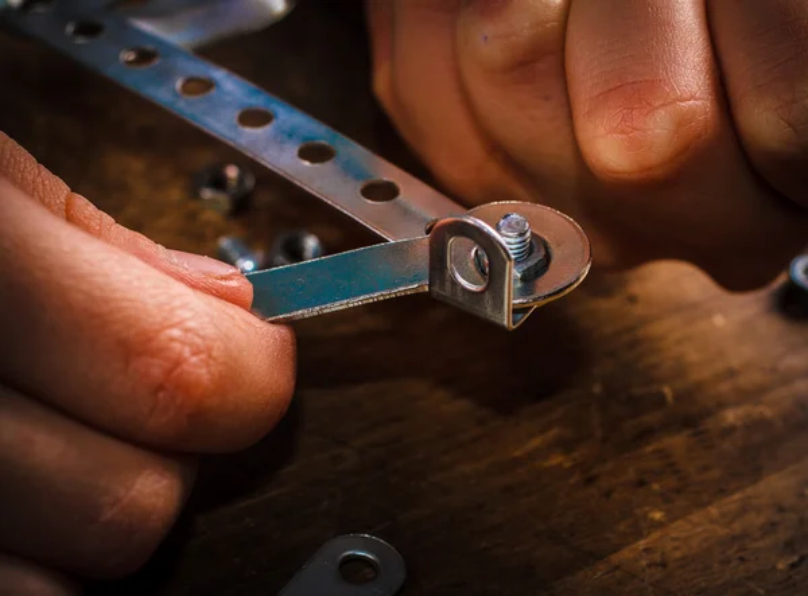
Which is nearer in depth, the blurred metal nut at (224, 187) or the metal disc with hole at (556, 245)? the metal disc with hole
